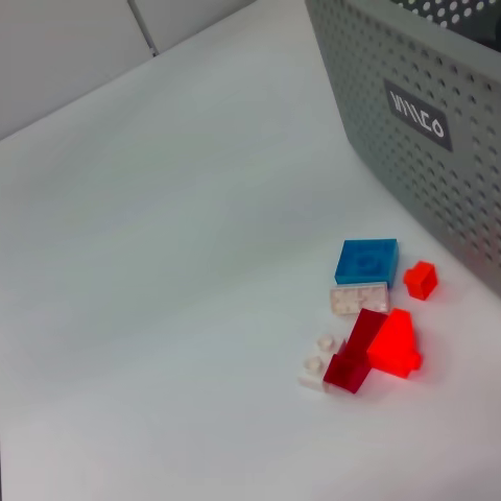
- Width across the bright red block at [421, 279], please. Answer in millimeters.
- Approx. 20 millimeters.
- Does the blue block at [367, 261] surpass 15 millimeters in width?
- Yes.
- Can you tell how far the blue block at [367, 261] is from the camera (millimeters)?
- Approx. 381 millimeters.
